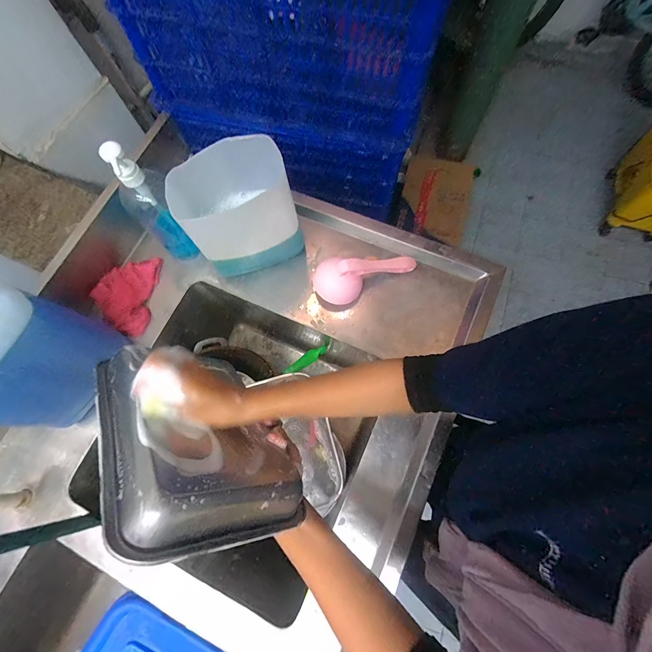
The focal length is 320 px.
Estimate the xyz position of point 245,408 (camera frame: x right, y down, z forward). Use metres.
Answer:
(-0.091, 0.093, 0.359)

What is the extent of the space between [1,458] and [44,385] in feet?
0.682

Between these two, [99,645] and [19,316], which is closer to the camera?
[19,316]

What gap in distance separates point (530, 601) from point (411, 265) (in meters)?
0.508

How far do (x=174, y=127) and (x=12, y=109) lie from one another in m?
0.321

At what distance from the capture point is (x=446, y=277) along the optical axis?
0.631m

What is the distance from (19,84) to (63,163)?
0.500 ft

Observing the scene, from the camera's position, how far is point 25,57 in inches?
26.01

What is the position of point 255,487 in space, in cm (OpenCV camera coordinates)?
(-7.1, 16.3, 32.5)

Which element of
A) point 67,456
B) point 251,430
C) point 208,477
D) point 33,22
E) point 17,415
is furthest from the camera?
point 33,22

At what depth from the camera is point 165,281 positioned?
650mm

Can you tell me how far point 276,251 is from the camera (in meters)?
0.614

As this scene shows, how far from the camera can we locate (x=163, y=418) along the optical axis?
34.1 cm

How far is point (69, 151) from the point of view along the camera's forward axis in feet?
2.543

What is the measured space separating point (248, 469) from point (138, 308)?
0.465 metres

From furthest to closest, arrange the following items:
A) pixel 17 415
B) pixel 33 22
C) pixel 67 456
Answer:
pixel 33 22, pixel 67 456, pixel 17 415

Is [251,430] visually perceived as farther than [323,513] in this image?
No

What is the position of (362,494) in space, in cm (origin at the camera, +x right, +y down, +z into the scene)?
(6.0, 27.9, 53.1)

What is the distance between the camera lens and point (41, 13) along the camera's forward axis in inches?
25.55

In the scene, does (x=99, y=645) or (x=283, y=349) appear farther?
(x=283, y=349)

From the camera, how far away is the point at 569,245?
0.552m

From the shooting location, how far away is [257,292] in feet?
2.111

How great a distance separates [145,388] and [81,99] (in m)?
0.828
